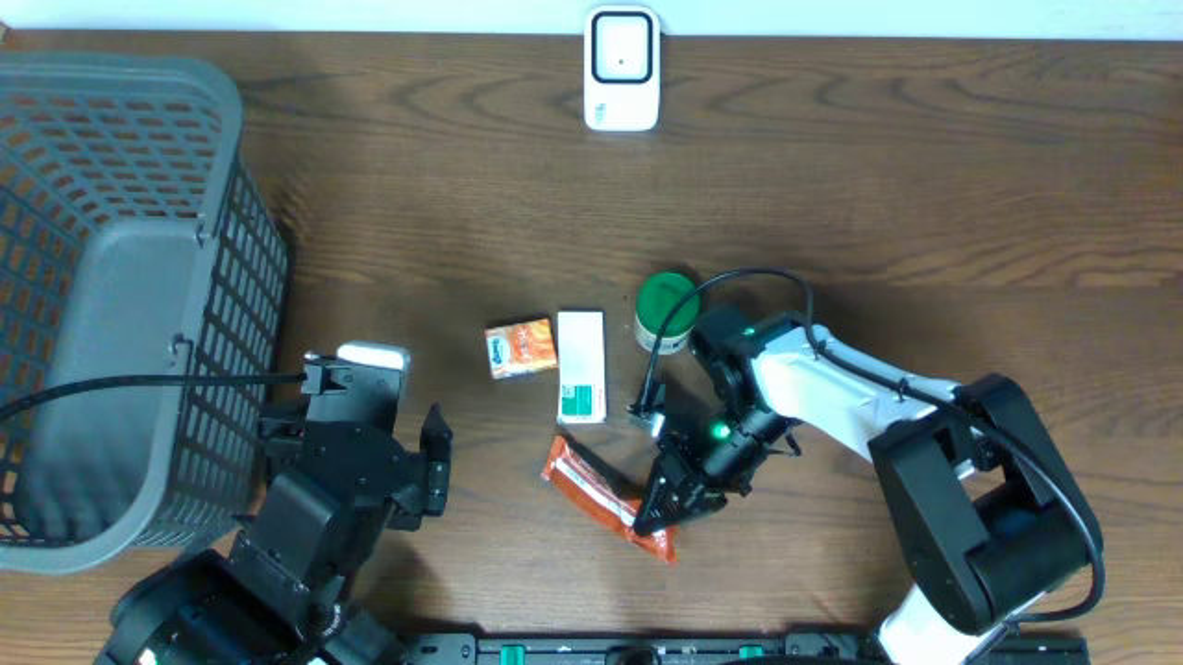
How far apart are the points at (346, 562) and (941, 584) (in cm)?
33.4
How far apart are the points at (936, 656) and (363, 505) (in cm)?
43.2
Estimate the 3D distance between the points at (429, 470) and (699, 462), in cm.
27.6
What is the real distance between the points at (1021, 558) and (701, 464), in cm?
32.2
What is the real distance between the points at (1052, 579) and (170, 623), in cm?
46.3
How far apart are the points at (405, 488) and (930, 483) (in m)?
0.324
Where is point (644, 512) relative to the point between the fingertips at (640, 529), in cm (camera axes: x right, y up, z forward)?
0.3, 1.7, -0.6
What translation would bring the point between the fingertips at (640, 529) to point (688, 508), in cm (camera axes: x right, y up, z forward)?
4.0, 3.0, -5.0
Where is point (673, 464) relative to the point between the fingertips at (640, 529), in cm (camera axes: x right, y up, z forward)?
2.9, 6.8, -3.4
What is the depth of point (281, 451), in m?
0.545
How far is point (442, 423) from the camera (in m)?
0.591
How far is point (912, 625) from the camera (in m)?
0.621
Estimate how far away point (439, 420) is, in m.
0.598
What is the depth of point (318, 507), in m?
0.408
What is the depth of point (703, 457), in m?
0.756
